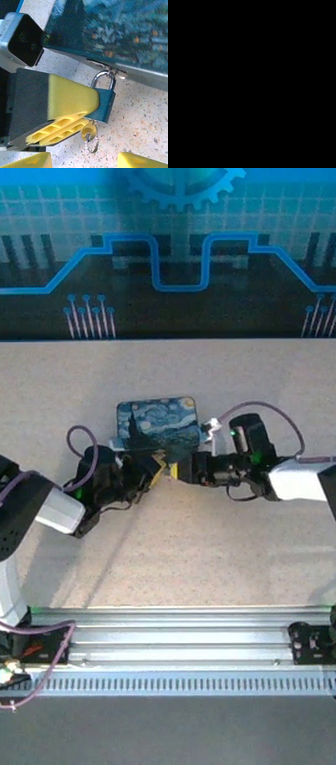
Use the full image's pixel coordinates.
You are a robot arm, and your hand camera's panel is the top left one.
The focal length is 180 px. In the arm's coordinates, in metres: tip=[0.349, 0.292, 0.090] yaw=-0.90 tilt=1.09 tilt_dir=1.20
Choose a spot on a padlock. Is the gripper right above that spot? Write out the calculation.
Padlock: pixel (106, 103)
Where the gripper would land: (151, 164)
Gap right in the picture ~ -0.006 m
Gap up in the picture ~ 0.042 m
Picture right, in the arm's axes = (cos(yaw), sin(yaw)) = (cos(-0.90), sin(-0.90)) = (0.622, -0.783)
Picture up, in the arm's axes = (-sin(yaw), cos(yaw)) = (0.783, 0.622)
Move = gap right * picture right + gap up * picture up = -0.006 * (0.622, -0.783) + 0.042 * (0.783, 0.622) = (0.029, 0.031) m
Goal = tip + move = (0.349, 0.292) + (0.029, 0.031) = (0.378, 0.323) m
Distance to move = sqrt(0.029**2 + 0.031**2) = 0.042 m
Lined up (within 0.02 m)? 0.042 >= 0.02, so no
